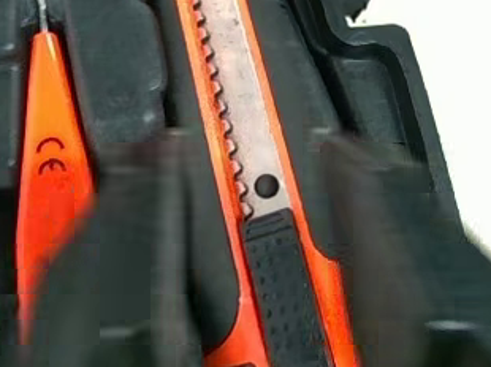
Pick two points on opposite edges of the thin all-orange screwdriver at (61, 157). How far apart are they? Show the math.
Actual span ≈ 1.3 cm
Endpoints: (24, 155), (87, 159)
Apparent span = √((87 - 24)² + (159 - 155)²) = 63 px
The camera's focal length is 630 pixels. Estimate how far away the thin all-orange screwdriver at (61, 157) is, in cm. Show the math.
Depth = focal length × actual span / apparent span = 630 × 1.3 / 63 = 13.0 cm
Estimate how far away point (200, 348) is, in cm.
12.0
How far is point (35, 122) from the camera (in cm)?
13.2
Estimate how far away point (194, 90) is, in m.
0.14
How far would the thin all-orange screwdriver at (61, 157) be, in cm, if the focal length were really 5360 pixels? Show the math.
Depth = focal length × actual span / apparent span = 5360 × 1.3 / 63 = 110.6 cm
